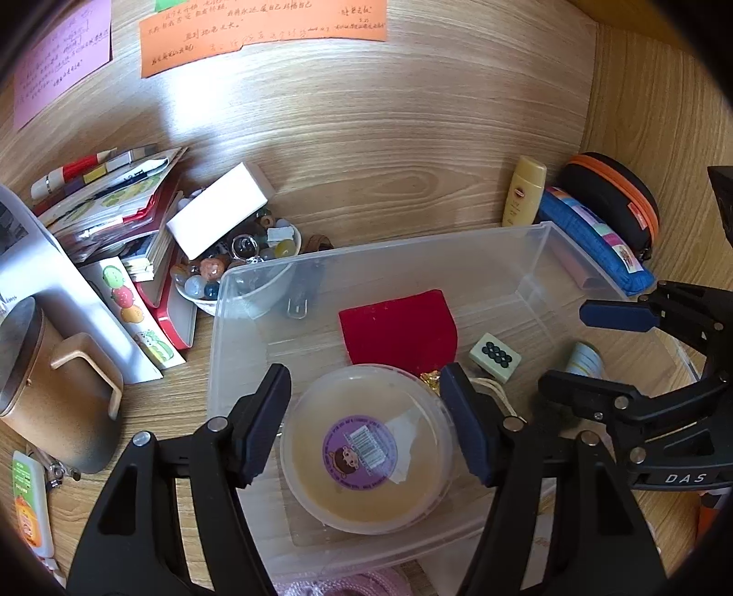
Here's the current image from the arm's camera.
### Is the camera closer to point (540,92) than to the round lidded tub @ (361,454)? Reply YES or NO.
NO

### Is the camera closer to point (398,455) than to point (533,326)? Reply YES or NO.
YES

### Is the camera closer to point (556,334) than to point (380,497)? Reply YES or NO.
NO

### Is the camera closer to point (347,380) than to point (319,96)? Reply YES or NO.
YES

